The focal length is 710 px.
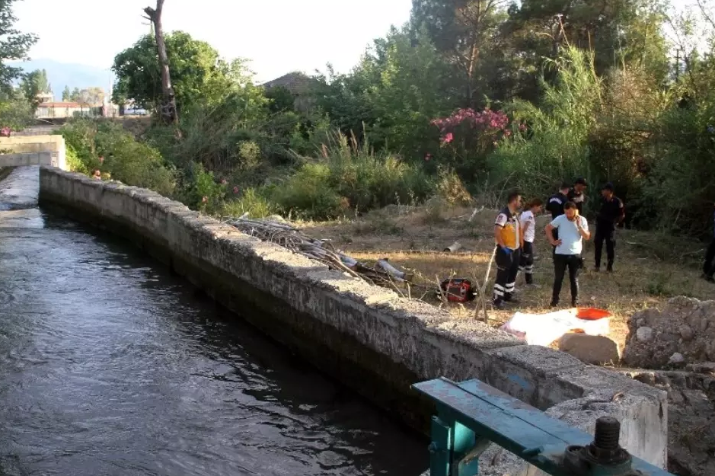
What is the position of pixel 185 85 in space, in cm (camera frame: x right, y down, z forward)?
(-618, -547, 2547)

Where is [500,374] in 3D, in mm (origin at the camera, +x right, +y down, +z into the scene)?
(901, 857, 4476)

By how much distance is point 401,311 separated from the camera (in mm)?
5568

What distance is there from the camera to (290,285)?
7.15 metres

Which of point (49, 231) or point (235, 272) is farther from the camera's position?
point (49, 231)

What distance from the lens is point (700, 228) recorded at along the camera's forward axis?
11.7 metres

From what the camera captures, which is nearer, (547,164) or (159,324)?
(159,324)

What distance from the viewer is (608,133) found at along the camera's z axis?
13.4 m

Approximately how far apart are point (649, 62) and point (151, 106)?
59.3ft

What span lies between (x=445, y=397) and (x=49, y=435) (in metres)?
4.37

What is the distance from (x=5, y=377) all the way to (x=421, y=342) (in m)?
3.90

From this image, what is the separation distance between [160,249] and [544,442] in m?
10.2

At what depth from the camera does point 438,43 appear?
26.4 m

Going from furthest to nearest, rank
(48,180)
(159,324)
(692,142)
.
(48,180), (692,142), (159,324)

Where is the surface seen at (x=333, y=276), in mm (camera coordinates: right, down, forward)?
(-226, 364, 6817)

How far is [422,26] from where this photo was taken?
1014 inches

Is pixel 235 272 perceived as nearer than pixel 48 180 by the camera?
Yes

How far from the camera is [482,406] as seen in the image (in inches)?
79.2

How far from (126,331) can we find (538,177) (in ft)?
29.3

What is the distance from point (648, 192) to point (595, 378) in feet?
28.5

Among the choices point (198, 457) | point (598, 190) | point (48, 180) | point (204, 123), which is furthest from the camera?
point (204, 123)

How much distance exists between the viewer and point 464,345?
480cm

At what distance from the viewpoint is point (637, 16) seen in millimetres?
19008
